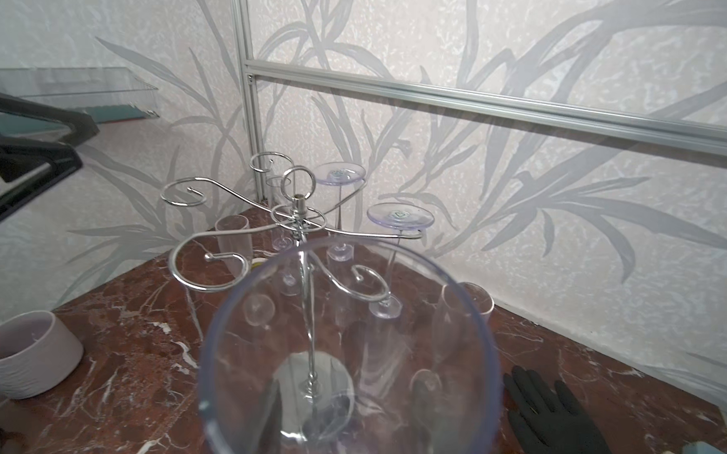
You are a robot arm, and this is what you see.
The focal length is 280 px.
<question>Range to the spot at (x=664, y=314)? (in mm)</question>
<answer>553</answer>
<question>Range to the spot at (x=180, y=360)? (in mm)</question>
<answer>476</answer>
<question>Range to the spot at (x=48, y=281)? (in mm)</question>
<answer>558</answer>
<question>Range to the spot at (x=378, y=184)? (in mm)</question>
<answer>752</answer>
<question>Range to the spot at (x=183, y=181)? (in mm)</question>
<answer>749</answer>
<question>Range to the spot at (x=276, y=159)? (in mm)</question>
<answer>905</answer>
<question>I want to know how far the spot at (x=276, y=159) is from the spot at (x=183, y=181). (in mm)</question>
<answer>282</answer>
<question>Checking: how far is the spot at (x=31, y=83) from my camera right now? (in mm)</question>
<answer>456</answer>
